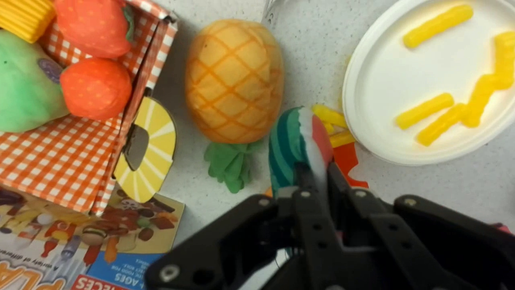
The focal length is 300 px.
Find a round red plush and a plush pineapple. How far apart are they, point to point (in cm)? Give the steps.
Round red plush: pixel (96, 88), depth ~ 23.1 cm
Plush pineapple: pixel (235, 82), depth ~ 20.9 cm
Offset across the image ~ 11.0 cm
Depth offset = 23.1 - 20.9 = 2.2 cm
Straight-line distance = sqrt(offset across the image**2 + depth offset**2) = sqrt(11.0**2 + 2.2**2) = 11.2 cm
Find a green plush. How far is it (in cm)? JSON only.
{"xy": [23, 88], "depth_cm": 22.5}
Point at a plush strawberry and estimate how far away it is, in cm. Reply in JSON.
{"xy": [95, 26], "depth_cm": 20.8}
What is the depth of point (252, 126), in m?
0.235
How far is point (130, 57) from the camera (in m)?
0.260
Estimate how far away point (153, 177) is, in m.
0.201
